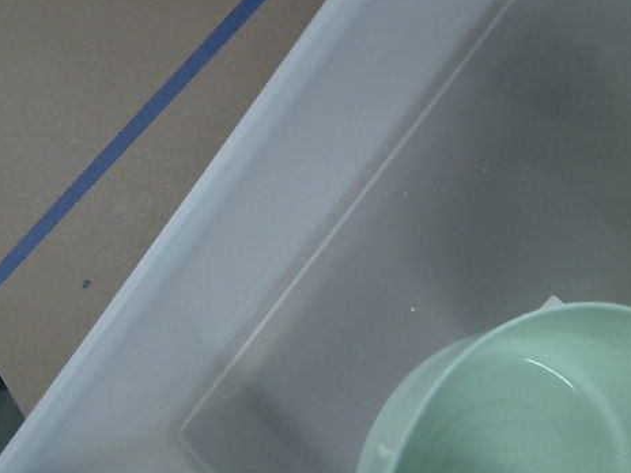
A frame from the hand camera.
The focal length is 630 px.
Which of the spot at (257, 456) and the spot at (259, 110) is at the greater distance from the camera?
Answer:
the spot at (257, 456)
Range to the spot at (547, 224)?
Answer:
256 millimeters
What depth does the camera see the spot at (225, 167) at?
Answer:
197 millimeters
Depth to the spot at (384, 241), please.
Answer:
280 millimeters
Where along the depth axis is the spot at (14, 351), counting from the camera?
Answer:
356 millimeters
What is the depth value of the spot at (622, 336)?
Answer:
196 millimeters
